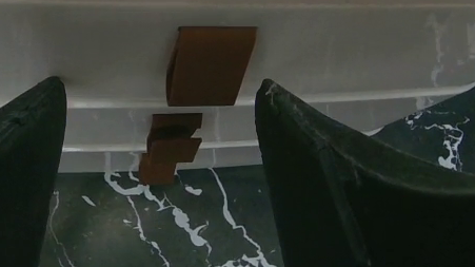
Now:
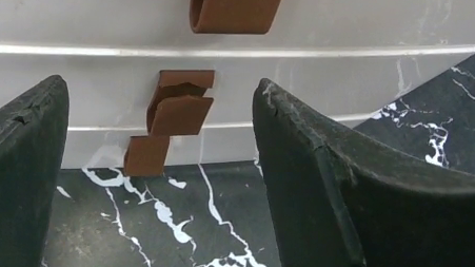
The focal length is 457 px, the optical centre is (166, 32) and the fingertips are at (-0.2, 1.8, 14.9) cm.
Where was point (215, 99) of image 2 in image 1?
[203, 138]
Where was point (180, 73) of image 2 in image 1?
[170, 116]
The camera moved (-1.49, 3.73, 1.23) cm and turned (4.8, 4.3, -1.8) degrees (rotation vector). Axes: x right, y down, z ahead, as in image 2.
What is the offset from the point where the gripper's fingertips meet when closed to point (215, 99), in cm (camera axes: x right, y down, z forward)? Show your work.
In image 1: (203, 138)
Lens distortion: small
Without the rotation = (203, 138) rotated by (-4.8, -4.3, 1.8) degrees = (165, 179)
Shift in y = 179 - 99 = 80 px
Pixels from centre = 179 - 32 = 147 px
Depth = (focal length * move down - pixels from centre * move ahead) / shift = (457 * 3.73 - 147 * 1.23) / 80 = (1704.61 - 180.81) / 80 = 1523.8 / 80 = 19.0 cm
Right of the camera = (x - centre x) * depth / focal length = (215 - 166) * 19.0 / 457 = 2.0 cm
Down from the camera = (y - centre y) * depth / focal length = (99 - 32) * 19.0 / 457 = 2.8 cm
Offset = (right, down, depth) - fingertips = (2.0, 2.8, 19.0) - (-0.2, 1.8, 14.9) = (2.2, 1.0, 4.1) cm
Between the fingers? no
